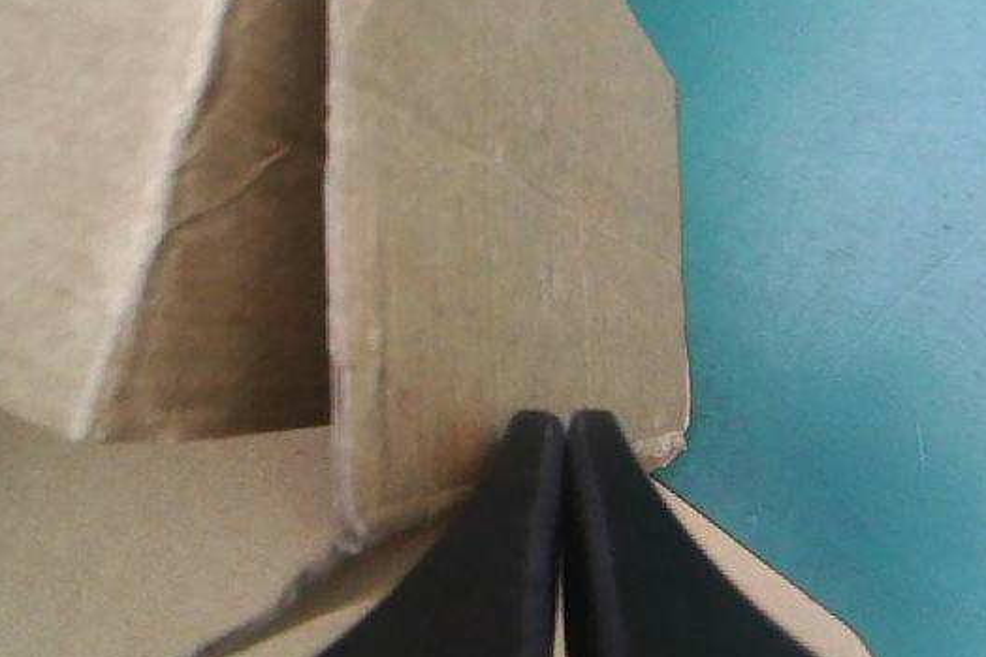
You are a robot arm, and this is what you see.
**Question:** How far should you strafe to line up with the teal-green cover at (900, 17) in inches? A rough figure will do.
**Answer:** 4 inches right

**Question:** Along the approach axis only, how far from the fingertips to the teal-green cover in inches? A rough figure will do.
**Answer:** 6 inches

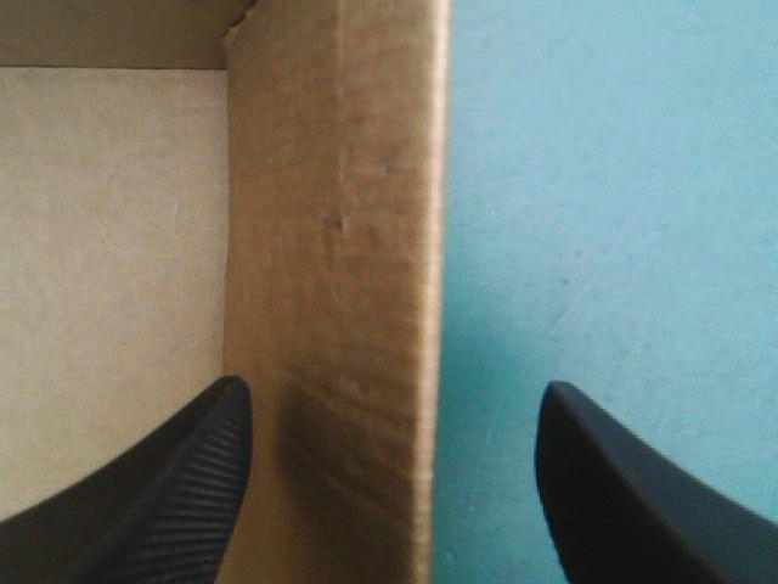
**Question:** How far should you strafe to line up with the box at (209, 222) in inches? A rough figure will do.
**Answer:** 2 inches left

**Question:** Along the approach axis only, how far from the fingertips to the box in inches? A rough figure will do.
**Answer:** 3 inches

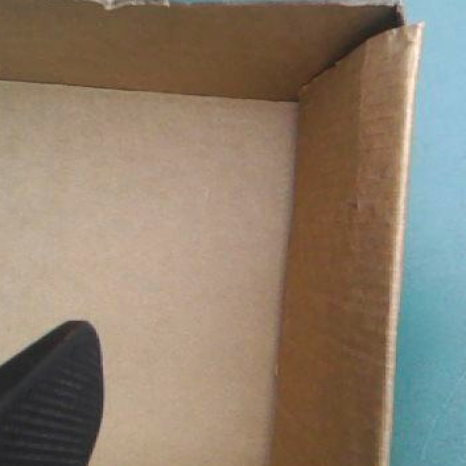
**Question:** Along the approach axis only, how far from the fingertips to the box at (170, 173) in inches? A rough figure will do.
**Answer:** 7 inches

